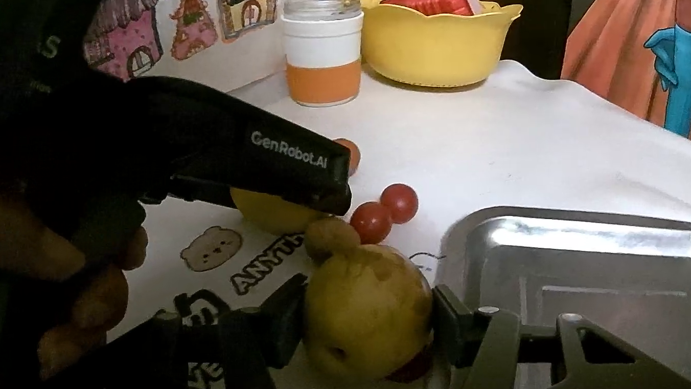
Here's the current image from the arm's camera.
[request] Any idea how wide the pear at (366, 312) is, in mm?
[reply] Looks like 40 mm.
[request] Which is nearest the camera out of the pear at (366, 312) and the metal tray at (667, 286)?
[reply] The pear.
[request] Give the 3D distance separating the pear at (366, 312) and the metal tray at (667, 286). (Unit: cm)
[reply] About 19.3 cm apart.
